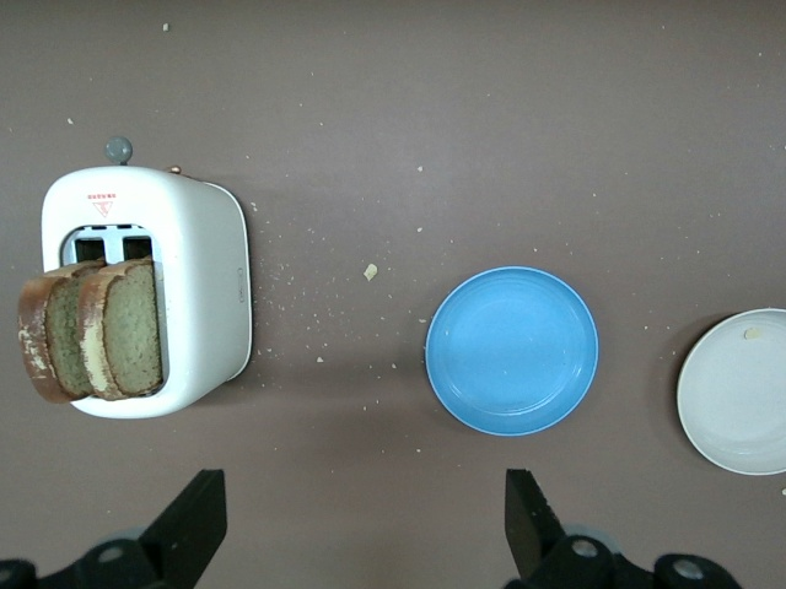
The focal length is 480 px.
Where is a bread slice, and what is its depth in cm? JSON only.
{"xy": [50, 295], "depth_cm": 34.5}
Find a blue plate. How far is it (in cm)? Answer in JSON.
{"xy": [511, 342], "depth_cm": 56.3}
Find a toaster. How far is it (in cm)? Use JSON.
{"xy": [116, 214], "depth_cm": 39.9}
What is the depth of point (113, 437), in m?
0.59
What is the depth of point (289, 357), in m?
0.57
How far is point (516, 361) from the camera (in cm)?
56.5
